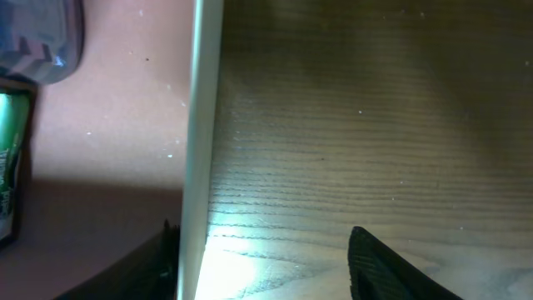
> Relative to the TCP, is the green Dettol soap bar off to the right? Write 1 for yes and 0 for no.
0
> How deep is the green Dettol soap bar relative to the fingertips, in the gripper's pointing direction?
roughly 71 millimeters
